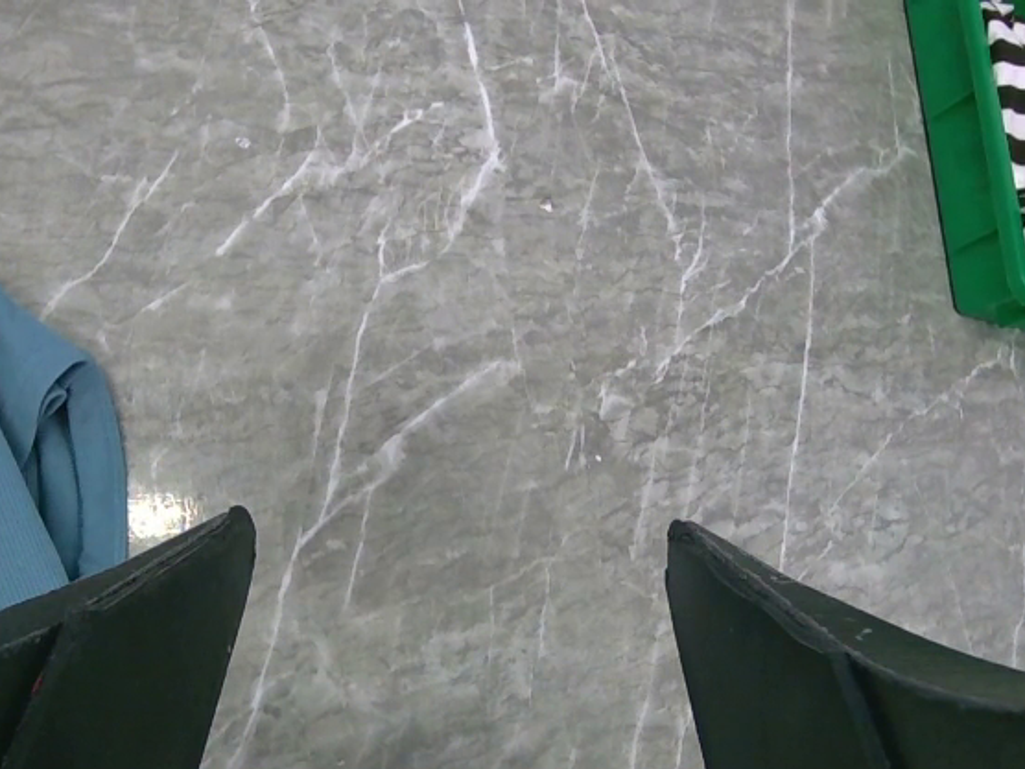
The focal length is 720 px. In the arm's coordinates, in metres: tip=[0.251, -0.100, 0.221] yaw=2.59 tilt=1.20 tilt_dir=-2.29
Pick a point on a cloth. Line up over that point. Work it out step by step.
Cloth: pixel (11, 450)
Where the gripper would land: (298, 600)
Offset right in the image ≈ -0.120 m
Offset up in the image ≈ 0.050 m
Image right, in the arm's axes = (cos(yaw), sin(yaw)) = (cos(2.59), sin(2.59)) = (-0.852, 0.524)
Image up, in the arm's axes = (-sin(yaw), cos(yaw)) = (-0.524, -0.852)
Move = offset right · image right + offset up · image up = -0.120 · (-0.852, 0.524) + 0.050 · (-0.524, -0.852) = (0.076, -0.105) m
Target = tip + move = (0.251, -0.100) + (0.076, -0.105) = (0.327, -0.205) m
Length of the move = √(0.076² + (-0.105)²) = 0.130 m
Lined up to begin with (within 0.02 m)? 0.130 ≥ 0.02, so no
